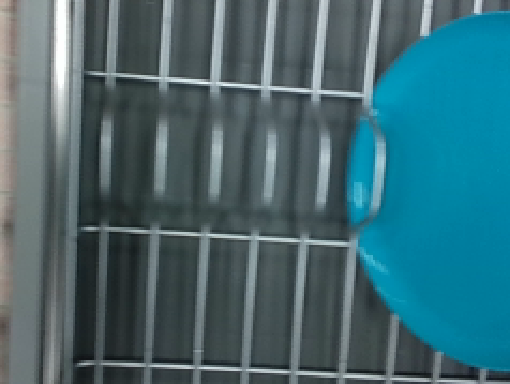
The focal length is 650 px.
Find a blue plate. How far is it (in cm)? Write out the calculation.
Position in the image: (446, 207)
Edge pixels: (428, 35), (428, 344)
Size in pixels = 344 − 35 = 309 px
True size ≈ 16.7 cm
Depth = focal length × true size / size in pixels = 650 × 16.7 / 309 = 35.1 cm
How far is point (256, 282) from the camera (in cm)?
41.8
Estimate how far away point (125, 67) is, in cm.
40.2
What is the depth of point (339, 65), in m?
0.41
